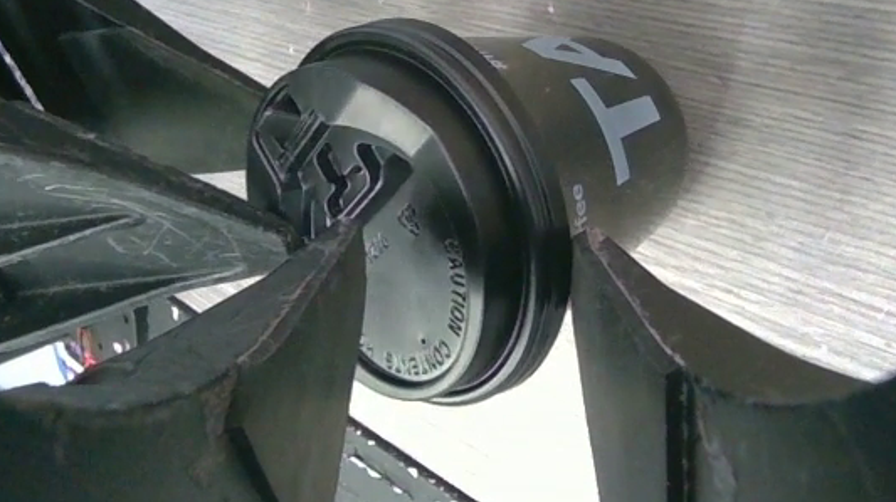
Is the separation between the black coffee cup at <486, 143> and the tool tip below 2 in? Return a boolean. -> True
